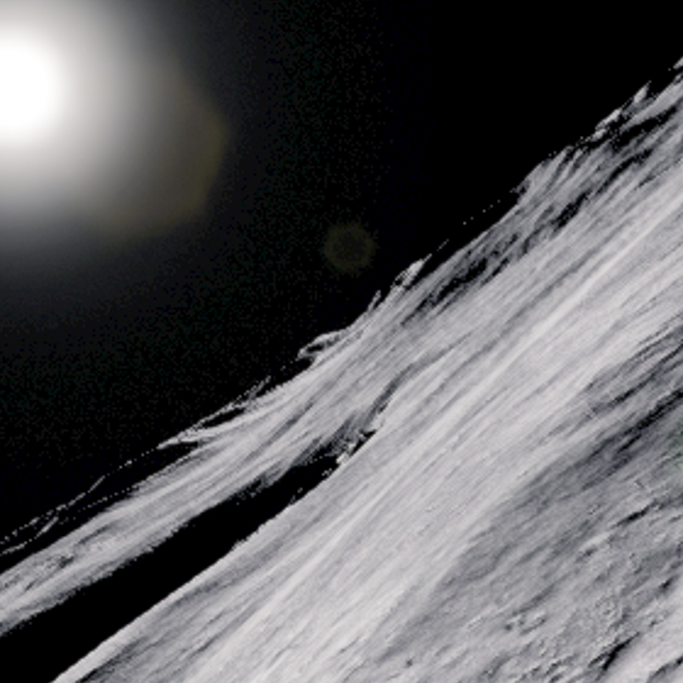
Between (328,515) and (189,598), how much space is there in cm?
1583

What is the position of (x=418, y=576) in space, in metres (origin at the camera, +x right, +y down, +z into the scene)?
(1.75, 4.98, 16.91)

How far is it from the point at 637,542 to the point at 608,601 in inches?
53.8

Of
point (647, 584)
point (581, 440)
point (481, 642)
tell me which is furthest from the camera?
point (581, 440)

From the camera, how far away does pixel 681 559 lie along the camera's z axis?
9.58 metres

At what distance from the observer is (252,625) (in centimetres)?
3944

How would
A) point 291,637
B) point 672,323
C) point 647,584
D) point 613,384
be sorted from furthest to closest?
point 291,637 > point 672,323 > point 613,384 > point 647,584

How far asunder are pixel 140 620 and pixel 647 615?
242 ft

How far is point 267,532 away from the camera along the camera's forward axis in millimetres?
77640

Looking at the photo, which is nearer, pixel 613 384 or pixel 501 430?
pixel 613 384

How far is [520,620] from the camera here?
36.3 ft

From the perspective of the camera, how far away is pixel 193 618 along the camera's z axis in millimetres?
61538

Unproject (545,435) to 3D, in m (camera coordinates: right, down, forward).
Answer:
(5.32, 2.39, 19.74)

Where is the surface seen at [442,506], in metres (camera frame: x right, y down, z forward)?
(2.98, 4.60, 22.14)

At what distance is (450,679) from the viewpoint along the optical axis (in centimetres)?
1091

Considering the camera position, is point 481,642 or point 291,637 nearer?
point 481,642

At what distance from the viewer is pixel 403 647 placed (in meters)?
13.3

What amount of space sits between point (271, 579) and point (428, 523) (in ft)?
118

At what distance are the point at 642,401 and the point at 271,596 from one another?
32.9 m

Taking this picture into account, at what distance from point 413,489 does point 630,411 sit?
13.7m

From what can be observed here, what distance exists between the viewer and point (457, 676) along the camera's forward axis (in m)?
10.8

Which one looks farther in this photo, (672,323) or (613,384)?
(672,323)

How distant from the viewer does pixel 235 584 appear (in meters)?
63.6
